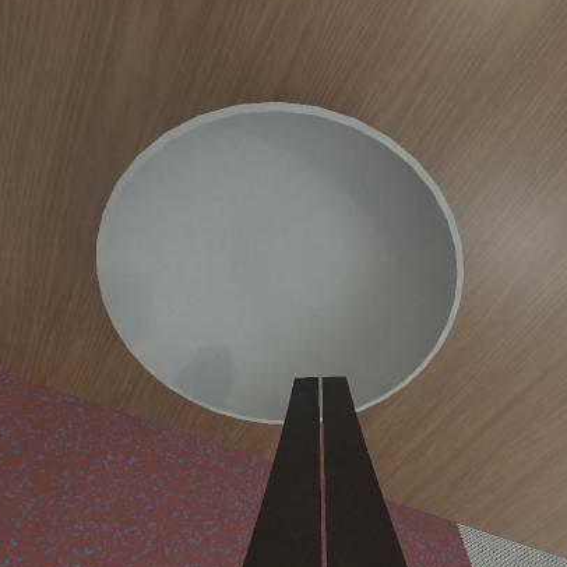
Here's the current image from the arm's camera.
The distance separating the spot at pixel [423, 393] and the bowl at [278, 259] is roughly 156 millimeters.
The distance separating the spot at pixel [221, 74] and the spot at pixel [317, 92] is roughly 47 millimeters.
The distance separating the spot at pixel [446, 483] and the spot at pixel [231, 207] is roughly 309 millimeters.
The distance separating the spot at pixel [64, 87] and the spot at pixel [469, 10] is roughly 194 millimeters.
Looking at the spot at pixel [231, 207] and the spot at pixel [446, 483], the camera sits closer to the spot at pixel [231, 207].
